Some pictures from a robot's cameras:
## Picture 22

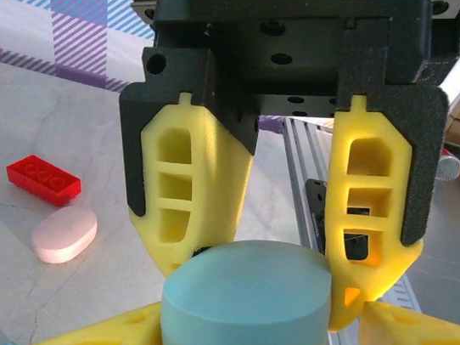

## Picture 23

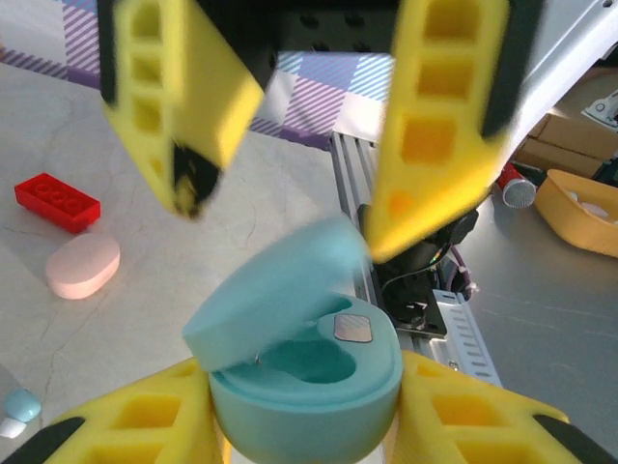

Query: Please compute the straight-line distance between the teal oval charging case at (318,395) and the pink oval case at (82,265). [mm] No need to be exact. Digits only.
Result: 294
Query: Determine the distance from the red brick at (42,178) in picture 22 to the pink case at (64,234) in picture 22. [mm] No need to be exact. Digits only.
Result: 84
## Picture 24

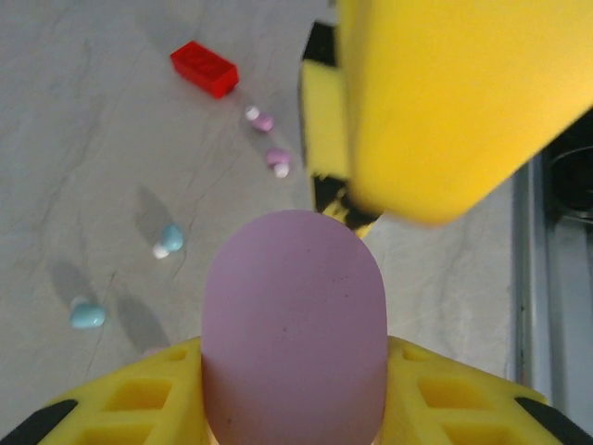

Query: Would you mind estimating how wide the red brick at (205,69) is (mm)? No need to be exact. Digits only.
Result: 37
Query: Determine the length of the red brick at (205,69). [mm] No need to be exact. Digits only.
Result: 68
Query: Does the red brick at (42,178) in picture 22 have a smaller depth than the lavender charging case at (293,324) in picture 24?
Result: No.
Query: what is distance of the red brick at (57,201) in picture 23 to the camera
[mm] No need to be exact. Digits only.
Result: 336
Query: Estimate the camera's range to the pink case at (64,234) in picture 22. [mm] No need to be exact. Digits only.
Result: 302
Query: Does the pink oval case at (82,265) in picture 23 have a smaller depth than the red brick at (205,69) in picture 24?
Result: Yes.
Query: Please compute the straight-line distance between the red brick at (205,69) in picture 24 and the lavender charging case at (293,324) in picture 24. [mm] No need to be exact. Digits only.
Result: 331
